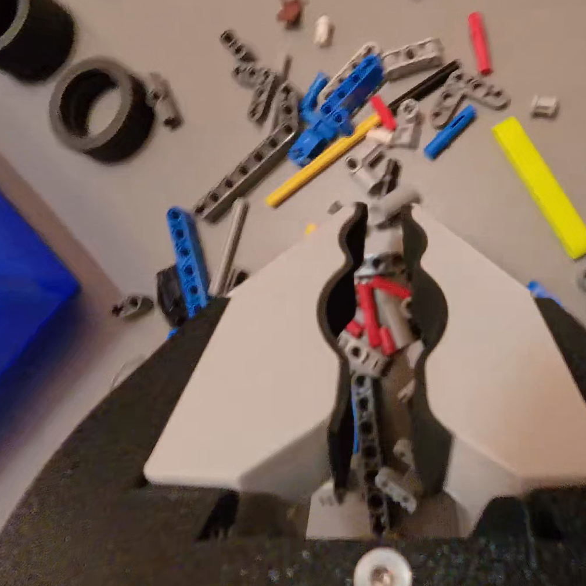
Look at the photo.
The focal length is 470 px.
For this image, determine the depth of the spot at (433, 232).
0.112 m
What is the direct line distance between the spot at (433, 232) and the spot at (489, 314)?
0.032 m
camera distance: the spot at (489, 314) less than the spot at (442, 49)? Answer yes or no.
yes
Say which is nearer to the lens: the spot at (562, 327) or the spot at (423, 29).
the spot at (562, 327)
